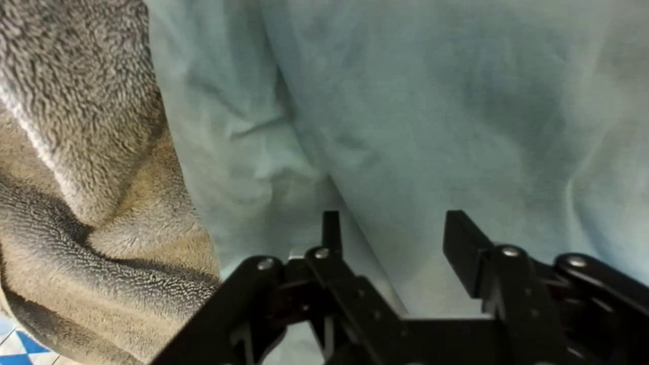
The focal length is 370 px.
Question: Could you check if the towel at (76, 101) is closer to the camera than 6 cm? Write 1 for yes and 0 for no.
Answer: 0

Question: I'm checking: the point at (313, 159) further than 30 cm from the camera? Write 1 for yes and 0 for no.
Answer: 0

Question: Tell me how far into the scene the pillowcase at (430, 126) sits, measured from the camera. Report lengths in cm. No need to be exact. Reply in plain English.
Answer: In camera coordinates, the pillowcase at (430, 126) has a depth of 17 cm.

Question: Camera-to-point at (236, 51) range? Report lengths in cm. No need to be exact. Reply in plain English.
Answer: The point at (236, 51) has a depth from the camera of 14 cm.

Question: the depth at the point at (394, 65)? Report lengths in cm. No need to be exact. Reply in plain English.
Answer: Looking through the camera, the point at (394, 65) is about 15 cm away.

Question: Depth check: which is nearer the camera, the point at (439, 54) or the point at (438, 164)? Reply in plain English.
Answer: Looking at the point at (439, 54) and the point at (438, 164), what sits nearer the lens is the point at (439, 54).

Question: Roughly how far is the towel at (76, 101) from the pillowcase at (430, 126) in the actual scene? Report lengths in cm. No need to be exact. Reply in plain English.
Answer: Taking depth into account, the towel at (76, 101) and the pillowcase at (430, 126) are 14 cm apart.

